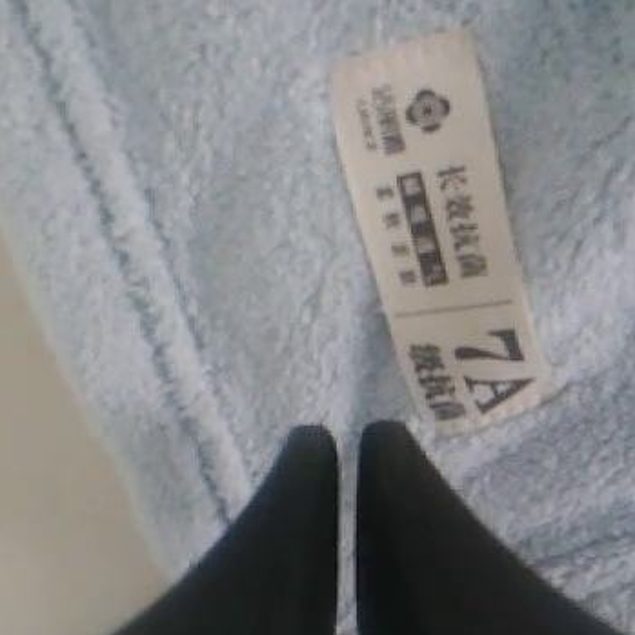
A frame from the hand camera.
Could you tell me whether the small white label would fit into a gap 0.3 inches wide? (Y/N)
N
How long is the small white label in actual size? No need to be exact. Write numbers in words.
Two inches
